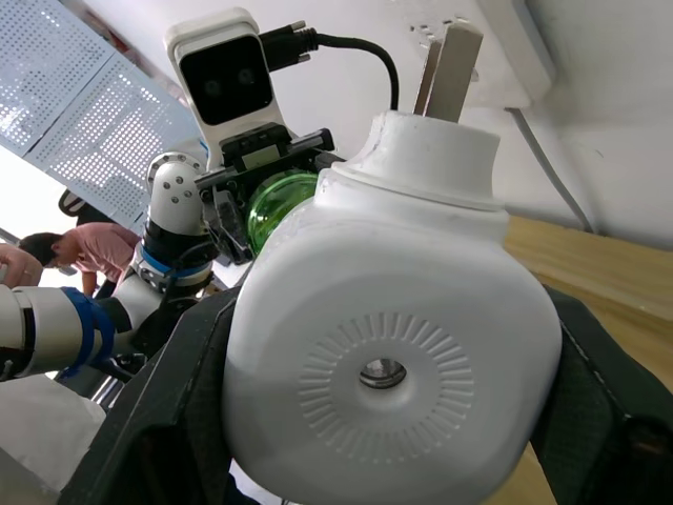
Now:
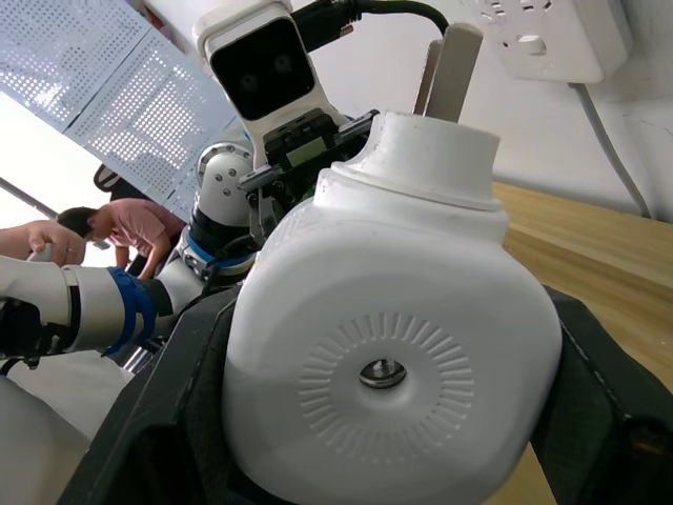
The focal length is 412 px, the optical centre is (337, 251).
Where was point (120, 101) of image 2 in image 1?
[83, 125]
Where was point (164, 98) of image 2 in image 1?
[130, 121]
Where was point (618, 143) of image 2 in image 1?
[557, 163]
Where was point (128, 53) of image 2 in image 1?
[92, 77]
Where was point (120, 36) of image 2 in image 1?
[83, 60]
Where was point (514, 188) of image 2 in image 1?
hidden
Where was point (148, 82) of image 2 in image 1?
[113, 105]
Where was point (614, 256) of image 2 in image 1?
[561, 270]
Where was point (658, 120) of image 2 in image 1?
[587, 142]
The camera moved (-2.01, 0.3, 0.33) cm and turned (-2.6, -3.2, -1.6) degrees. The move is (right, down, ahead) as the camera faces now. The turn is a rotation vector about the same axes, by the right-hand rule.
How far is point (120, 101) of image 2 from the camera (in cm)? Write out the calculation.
Same point in image 1: (83, 125)
Lens distortion: small
With the camera's turn undone = (83, 125) rotated by (2.6, 3.2, 1.6) degrees = (114, 102)
Parallax in x = 114 − 120 = -6 px, too small to triangulate
Depth ≈ 122.8 cm
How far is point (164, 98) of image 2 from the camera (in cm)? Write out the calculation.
Same point in image 1: (130, 121)
Lens distortion: small
With the camera's turn undone = (130, 121) rotated by (2.6, 3.2, 1.6) degrees = (159, 98)
Parallax in x = 159 − 164 = -5 px, too small to triangulate
Depth ≈ 126.2 cm
